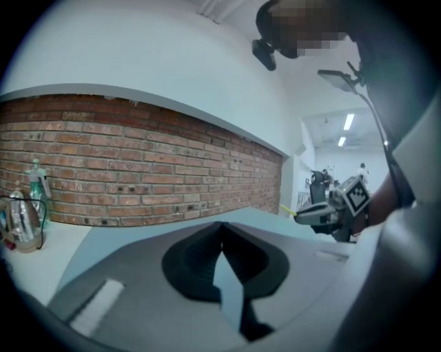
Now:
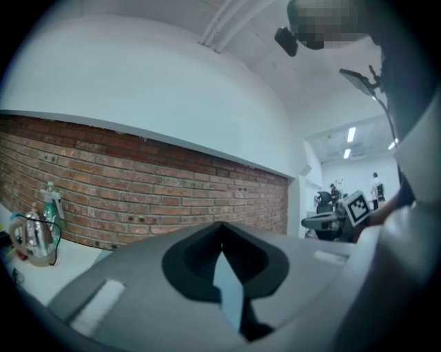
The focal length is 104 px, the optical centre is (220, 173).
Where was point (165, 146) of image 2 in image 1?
[156, 110]
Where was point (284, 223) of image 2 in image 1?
[276, 199]
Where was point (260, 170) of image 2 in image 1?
[256, 143]
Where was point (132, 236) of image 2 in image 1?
[122, 209]
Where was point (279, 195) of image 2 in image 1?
[273, 172]
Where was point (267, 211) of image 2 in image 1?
[261, 186]
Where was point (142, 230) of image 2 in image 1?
[132, 201]
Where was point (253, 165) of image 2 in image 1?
[249, 137]
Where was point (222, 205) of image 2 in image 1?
[217, 176]
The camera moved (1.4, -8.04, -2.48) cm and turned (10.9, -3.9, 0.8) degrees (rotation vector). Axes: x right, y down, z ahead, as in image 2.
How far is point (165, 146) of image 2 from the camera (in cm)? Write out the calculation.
In image 1: (156, 110)
Lens distortion: too large to triangulate
Depth by eye ≈ 57.4 cm
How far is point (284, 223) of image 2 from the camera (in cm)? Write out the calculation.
In image 1: (276, 199)
Lens distortion: too large to triangulate
Depth by eye ≈ 132.2 cm
